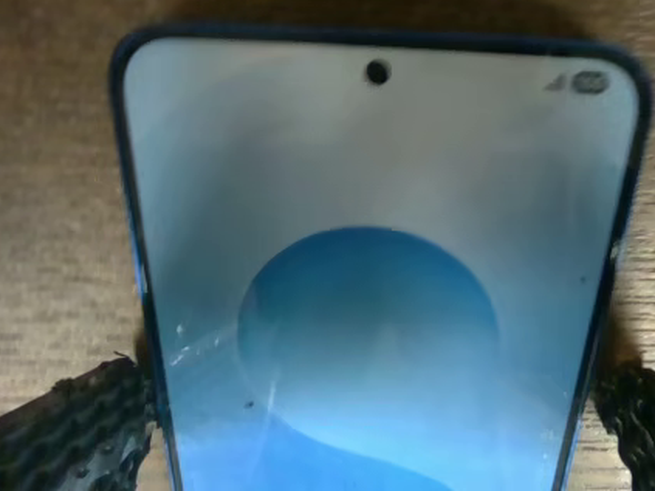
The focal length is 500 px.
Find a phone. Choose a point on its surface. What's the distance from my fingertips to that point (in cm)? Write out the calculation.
Where the fingertips would meet: pixel (387, 391), depth: about 9.5 cm
Phone: pixel (380, 178), depth: about 7.3 cm
Ahead = object depth - fingertip depth = 7.3 - 9.5 = -2.2 cm
Right of the fingertips: about -0.1 cm
Down from the fingertips: about -3.9 cm
Total distance = sqrt(ahead^2 + right^2 + down^2) = sqrt((-2.2)^2 + (-0.1)^2 + (-3.9)^2) = 4.5 cm
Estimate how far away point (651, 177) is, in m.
0.08
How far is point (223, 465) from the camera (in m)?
0.10
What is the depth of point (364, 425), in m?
0.09
